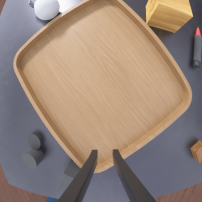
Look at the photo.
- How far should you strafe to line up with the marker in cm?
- 17.9 centimeters right
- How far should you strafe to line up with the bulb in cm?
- 10.1 centimeters left
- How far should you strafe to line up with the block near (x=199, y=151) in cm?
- 18.8 centimeters right
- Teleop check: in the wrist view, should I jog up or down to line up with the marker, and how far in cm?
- 16.3 centimeters up
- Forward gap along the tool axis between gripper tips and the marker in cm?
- 3.7 centimeters
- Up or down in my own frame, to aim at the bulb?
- up
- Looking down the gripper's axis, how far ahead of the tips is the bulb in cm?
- 1.7 centimeters
